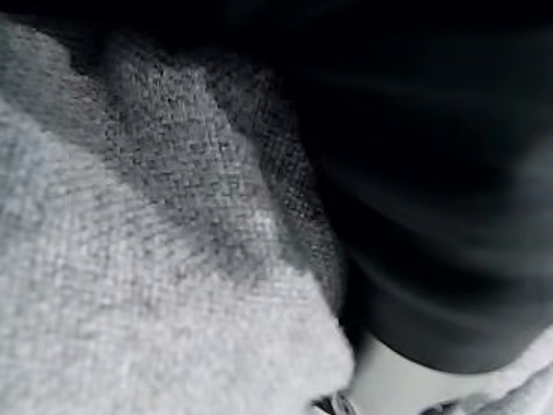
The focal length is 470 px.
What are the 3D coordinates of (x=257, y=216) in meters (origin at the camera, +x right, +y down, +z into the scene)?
(-0.003, 0.001, 0.066)

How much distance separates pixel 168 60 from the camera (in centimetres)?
6.8

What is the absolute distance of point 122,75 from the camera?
69 millimetres

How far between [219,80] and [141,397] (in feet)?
0.156

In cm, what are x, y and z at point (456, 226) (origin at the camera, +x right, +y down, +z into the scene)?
(2.6, 0.3, 7.1)

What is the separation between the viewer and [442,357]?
0.076 m

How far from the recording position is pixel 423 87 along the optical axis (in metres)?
0.066

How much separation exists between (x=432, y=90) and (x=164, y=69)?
0.036m

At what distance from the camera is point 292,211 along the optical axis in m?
0.069

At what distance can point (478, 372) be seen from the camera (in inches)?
3.06

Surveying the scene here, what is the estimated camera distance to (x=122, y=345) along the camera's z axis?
2.60 inches

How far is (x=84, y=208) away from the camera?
68mm

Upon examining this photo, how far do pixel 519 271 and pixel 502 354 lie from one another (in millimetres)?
16

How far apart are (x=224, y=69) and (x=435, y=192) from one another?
0.112 feet

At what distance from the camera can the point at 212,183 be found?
0.218ft

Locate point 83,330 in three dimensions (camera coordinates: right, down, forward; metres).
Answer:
(-0.028, 0.017, 0.064)

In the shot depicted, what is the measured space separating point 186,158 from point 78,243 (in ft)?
0.065

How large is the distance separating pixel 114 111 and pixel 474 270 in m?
0.058
